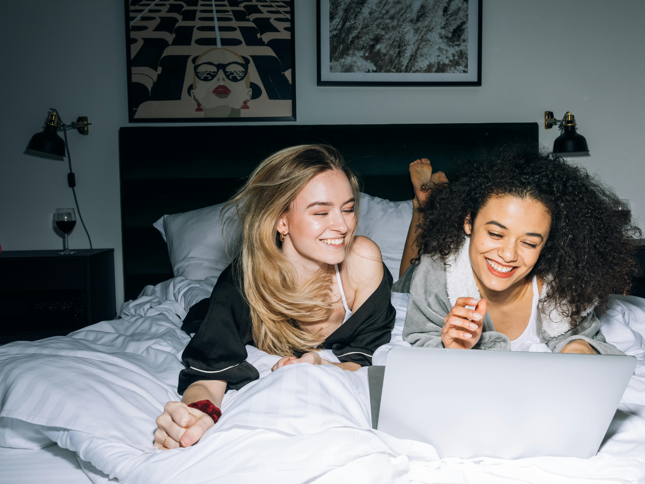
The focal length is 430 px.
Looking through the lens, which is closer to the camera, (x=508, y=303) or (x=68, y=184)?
(x=508, y=303)

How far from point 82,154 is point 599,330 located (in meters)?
2.60

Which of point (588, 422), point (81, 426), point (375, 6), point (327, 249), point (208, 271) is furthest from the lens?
point (375, 6)

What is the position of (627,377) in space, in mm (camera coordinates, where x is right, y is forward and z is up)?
(399, 552, -178)

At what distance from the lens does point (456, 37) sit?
7.97ft

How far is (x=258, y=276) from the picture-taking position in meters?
1.18

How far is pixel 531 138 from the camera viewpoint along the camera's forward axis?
2365 mm

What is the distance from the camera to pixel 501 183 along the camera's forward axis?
1098 millimetres

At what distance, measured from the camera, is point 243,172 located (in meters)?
2.38

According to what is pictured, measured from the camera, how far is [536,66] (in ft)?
8.18

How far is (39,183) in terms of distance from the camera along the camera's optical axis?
8.18 feet

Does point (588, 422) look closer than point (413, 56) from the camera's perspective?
Yes

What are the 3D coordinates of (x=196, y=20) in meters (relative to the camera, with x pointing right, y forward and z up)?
(-0.69, 2.41, 1.22)

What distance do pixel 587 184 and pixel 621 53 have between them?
196cm

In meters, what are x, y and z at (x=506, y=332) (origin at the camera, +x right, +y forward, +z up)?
(0.54, 1.24, -0.26)

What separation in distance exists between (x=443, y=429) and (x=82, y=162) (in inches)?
99.0

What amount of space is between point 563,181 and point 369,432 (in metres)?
0.85

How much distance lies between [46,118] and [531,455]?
2795 mm

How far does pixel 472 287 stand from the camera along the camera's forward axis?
1177mm

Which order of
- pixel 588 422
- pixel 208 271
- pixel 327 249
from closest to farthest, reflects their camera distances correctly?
pixel 588 422, pixel 327 249, pixel 208 271

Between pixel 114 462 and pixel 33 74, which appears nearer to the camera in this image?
pixel 114 462

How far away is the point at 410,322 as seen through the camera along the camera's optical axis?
122cm

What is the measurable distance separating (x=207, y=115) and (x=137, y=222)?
705 millimetres
